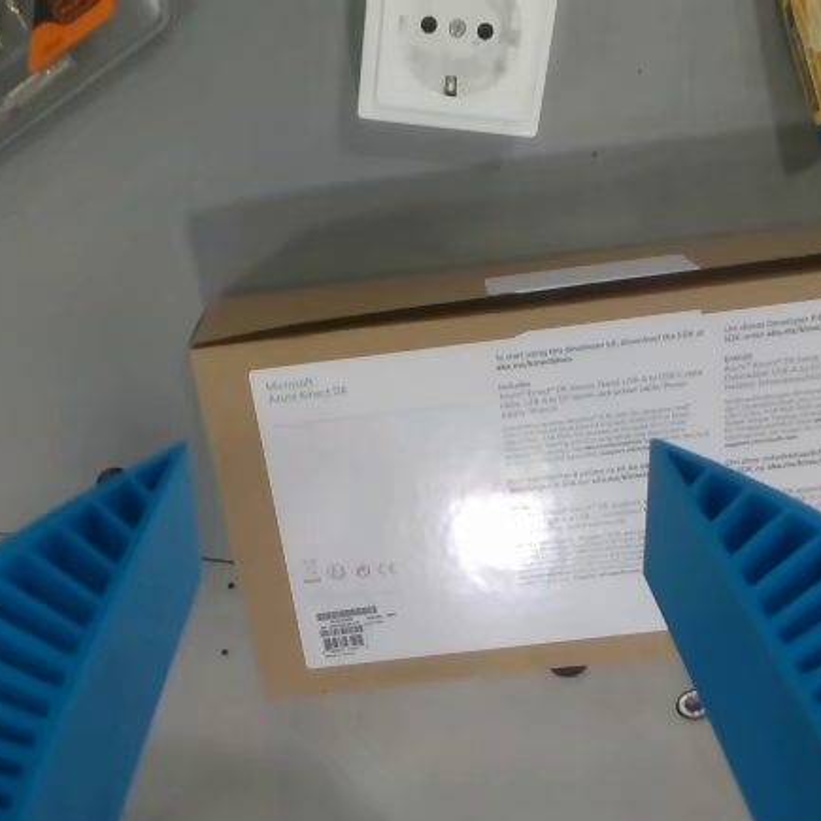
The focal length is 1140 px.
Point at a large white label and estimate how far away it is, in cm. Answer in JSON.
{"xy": [561, 482], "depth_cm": 42.4}
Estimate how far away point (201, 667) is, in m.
0.533
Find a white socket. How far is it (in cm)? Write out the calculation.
Position in the image: (457, 63)
Endpoints: (360, 57), (547, 69)
Span in pixels = √((547 − 360)² + (69 − 57)²) = 187 px
Real span ≈ 6.1 cm
Distance from the camera = focal length × real span / span in pixels = 1140 × 6.1 / 187 = 37.2 cm
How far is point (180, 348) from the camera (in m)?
0.466
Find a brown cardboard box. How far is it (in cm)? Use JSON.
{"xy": [599, 472], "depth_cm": 42.2}
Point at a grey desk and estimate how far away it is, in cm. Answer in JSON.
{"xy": [33, 319], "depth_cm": 46.1}
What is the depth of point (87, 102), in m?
0.425
